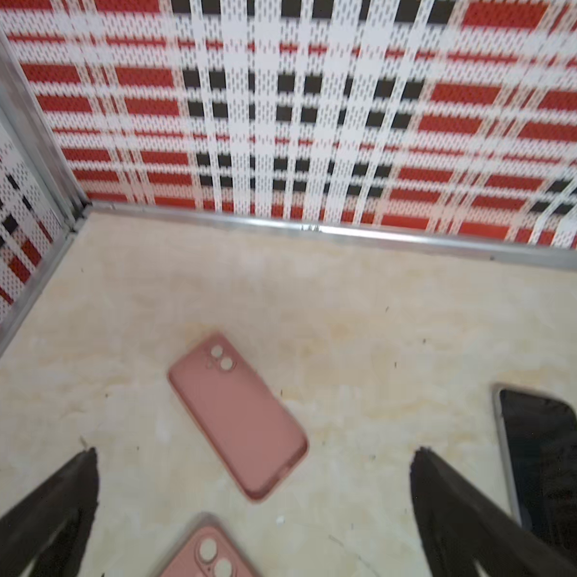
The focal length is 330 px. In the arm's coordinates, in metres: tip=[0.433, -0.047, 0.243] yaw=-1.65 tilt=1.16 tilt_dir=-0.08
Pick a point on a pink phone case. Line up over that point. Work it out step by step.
Pink phone case: pixel (210, 532)
Spot straight below the gripper: (249, 541)
Gap right in the image ≈ -0.033 m
Gap up in the image ≈ 0.006 m
Image right, in the arm's axes = (cos(yaw), sin(yaw)) = (cos(-1.65), sin(-1.65)) = (-0.079, -0.997)
Image up, in the arm's axes = (-sin(yaw), cos(yaw)) = (0.997, -0.079)
Move = gap right × image right + gap up × image up = -0.033 × (-0.079, -0.997) + 0.006 × (0.997, -0.079) = (0.009, 0.032) m
Goal = tip + move = (0.433, -0.047) + (0.009, 0.032) = (0.442, -0.015) m
Length of the move = √(0.009² + 0.032²) = 0.033 m
Lined up before moving (within 0.02 m)? 0.033 ≥ 0.02, so no
